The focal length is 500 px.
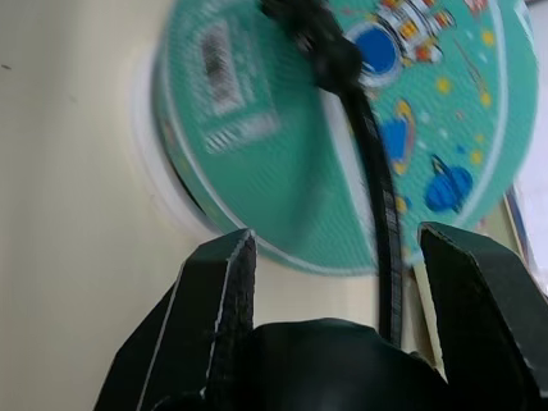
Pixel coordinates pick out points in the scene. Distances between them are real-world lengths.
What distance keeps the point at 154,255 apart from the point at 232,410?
0.169 meters

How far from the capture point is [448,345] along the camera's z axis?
82 mm

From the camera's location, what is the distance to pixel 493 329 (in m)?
0.065

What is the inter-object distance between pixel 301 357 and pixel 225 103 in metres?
0.118

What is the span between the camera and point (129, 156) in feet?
0.760

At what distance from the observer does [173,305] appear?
7.1 cm

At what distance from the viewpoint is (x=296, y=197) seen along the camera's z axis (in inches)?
7.29

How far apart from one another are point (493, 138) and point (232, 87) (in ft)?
0.322

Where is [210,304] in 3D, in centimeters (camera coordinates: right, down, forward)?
(-0.9, 1.4, 7.0)

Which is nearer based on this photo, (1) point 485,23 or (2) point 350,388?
(2) point 350,388

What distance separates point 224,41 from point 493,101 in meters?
0.100

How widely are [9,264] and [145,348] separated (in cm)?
13.2

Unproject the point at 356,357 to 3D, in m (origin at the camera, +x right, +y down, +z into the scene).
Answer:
(0.013, 0.023, 0.075)

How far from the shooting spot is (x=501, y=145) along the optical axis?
7.29 inches

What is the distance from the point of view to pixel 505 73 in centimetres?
18.0

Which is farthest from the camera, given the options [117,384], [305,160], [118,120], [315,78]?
[118,120]

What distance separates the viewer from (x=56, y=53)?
0.210m

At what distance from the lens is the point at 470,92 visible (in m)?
0.176

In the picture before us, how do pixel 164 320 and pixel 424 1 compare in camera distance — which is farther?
pixel 424 1

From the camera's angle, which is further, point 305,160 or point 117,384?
point 305,160

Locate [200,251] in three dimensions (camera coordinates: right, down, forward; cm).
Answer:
(-1.2, 0.8, 8.4)

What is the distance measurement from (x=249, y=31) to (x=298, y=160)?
4.7 cm

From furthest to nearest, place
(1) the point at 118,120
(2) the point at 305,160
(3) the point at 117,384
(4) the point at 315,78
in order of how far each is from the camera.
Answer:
(1) the point at 118,120 → (2) the point at 305,160 → (4) the point at 315,78 → (3) the point at 117,384
